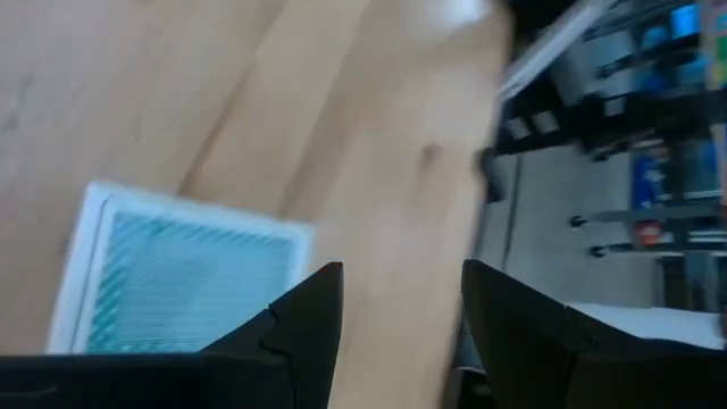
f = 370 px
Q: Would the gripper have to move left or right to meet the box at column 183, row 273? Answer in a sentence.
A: From the hand's current position, the box at column 183, row 273 is to the left.
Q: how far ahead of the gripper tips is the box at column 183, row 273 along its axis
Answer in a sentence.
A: The gripper's remaining advance to be level with the box at column 183, row 273 is 0.023 meters.
